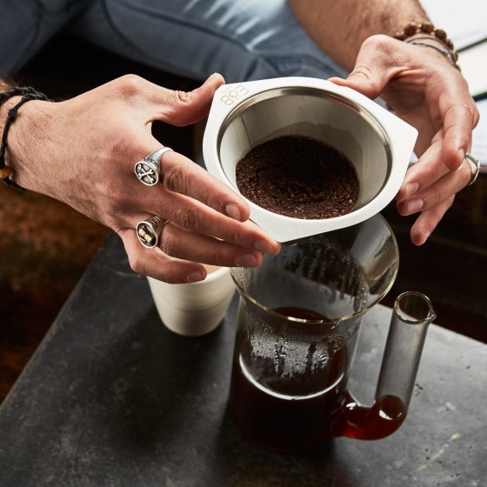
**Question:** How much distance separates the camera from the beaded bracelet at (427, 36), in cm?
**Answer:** 89.3 cm.

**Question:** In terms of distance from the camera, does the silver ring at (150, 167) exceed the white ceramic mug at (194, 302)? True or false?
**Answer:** False.

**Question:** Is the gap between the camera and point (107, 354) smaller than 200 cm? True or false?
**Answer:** True.

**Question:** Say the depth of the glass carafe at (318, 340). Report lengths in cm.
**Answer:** 70.7 cm.

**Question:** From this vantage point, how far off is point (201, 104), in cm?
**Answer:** 70.8 cm.

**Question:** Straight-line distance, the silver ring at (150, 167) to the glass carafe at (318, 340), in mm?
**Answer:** 158 mm.

